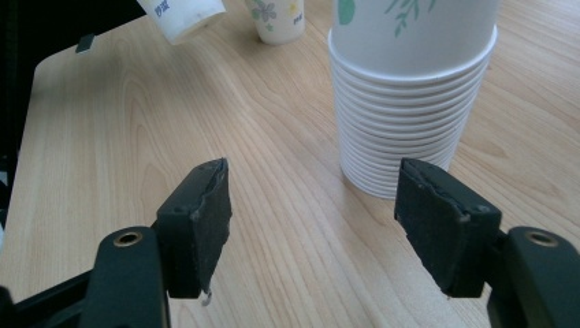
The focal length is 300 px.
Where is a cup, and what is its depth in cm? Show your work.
Pixel: (277, 14)
Opposite edges: (255, 22), (304, 22)
Size in the image = 304 - 255 = 49 px
Actual size ≈ 5.2 cm
Depth = focal length · actual size / size in the image = 300 · 5.2 / 49 = 31.8 cm
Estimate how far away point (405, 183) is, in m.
0.09
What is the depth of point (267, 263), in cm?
18.1
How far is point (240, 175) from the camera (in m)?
0.23
